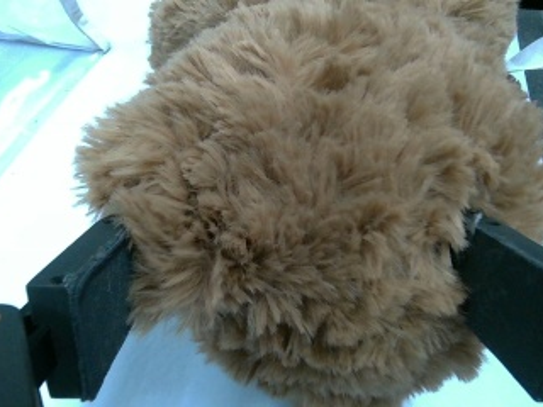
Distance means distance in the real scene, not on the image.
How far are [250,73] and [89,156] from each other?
0.134 ft

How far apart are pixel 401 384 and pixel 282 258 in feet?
0.14

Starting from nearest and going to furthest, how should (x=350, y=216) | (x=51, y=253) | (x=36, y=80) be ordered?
(x=350, y=216) → (x=51, y=253) → (x=36, y=80)

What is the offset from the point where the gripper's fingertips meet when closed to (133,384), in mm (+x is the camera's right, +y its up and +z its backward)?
(-65, -69, -40)

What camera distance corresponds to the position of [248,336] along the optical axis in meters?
0.08

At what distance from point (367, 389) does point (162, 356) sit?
4.18 inches

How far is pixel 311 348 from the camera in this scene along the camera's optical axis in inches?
3.06

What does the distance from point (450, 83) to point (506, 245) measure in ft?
0.12

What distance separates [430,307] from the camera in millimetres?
78

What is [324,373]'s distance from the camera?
0.268 ft

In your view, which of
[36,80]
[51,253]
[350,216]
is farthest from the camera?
[36,80]

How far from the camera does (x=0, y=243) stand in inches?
7.64

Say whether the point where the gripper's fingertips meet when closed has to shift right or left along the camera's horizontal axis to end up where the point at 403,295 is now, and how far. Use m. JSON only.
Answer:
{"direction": "right", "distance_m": 0.020}

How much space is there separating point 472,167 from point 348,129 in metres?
0.03

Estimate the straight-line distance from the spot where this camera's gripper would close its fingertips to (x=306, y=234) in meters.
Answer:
0.04

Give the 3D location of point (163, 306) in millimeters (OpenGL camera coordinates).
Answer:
(-24, -23, -80)

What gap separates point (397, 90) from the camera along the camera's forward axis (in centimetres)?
7.8

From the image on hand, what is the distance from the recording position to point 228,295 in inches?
2.99

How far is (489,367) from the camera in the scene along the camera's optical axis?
155 millimetres

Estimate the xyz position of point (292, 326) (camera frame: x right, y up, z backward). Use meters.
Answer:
(0.004, -0.026, -0.077)

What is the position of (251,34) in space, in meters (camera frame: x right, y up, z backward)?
(-0.005, 0.039, -0.085)

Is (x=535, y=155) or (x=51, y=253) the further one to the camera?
(x=51, y=253)

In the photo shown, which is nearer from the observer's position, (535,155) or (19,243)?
(535,155)

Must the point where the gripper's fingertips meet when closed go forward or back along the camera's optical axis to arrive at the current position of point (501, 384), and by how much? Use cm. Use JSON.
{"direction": "forward", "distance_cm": 3.8}

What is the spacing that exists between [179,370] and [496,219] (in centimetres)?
13.4

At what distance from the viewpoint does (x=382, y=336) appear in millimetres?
79

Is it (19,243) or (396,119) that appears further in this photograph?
(19,243)
